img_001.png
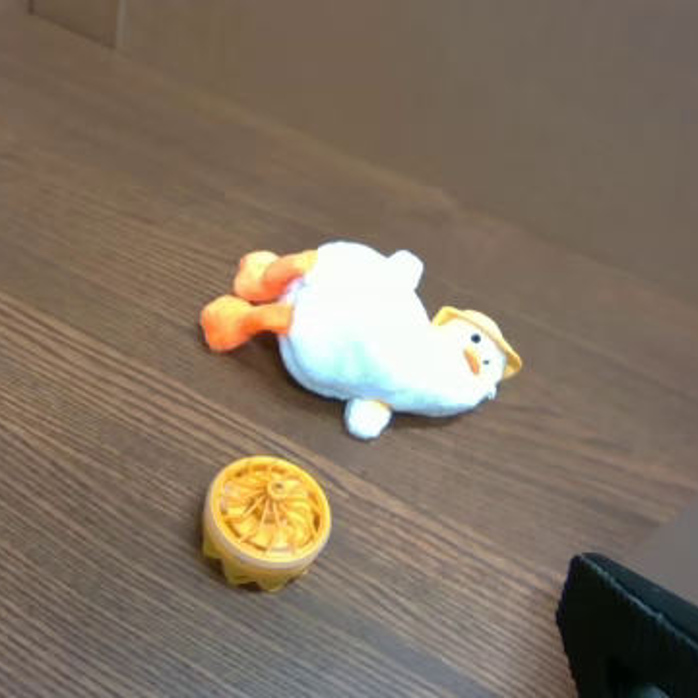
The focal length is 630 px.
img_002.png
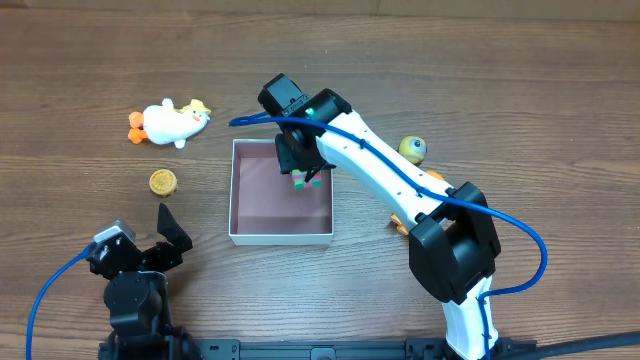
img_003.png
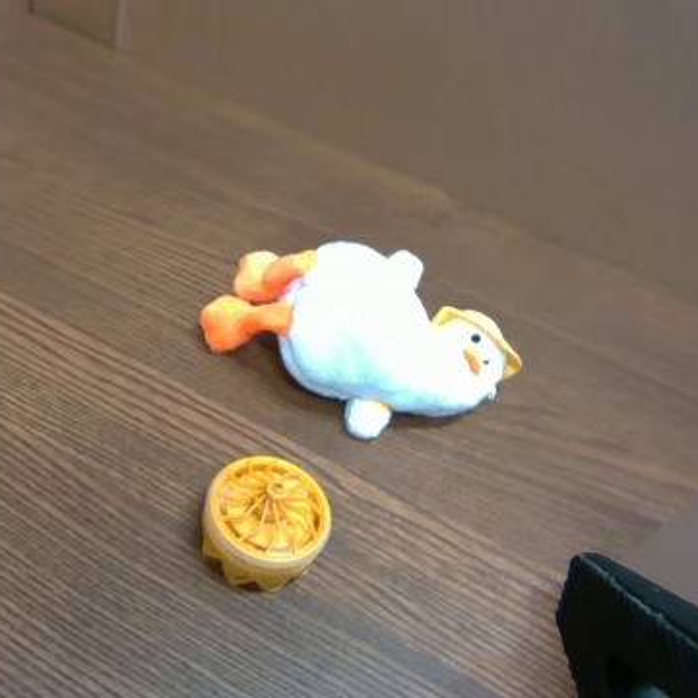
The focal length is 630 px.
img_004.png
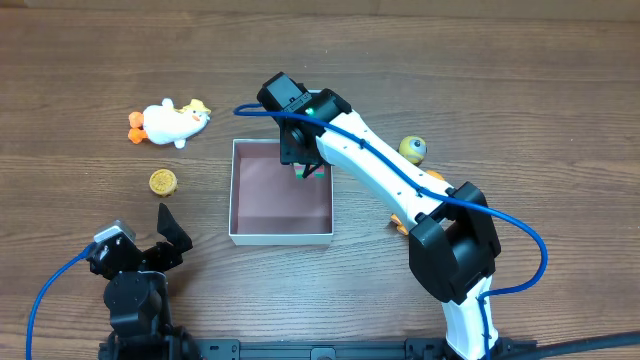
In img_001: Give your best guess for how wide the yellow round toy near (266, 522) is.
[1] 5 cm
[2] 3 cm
1
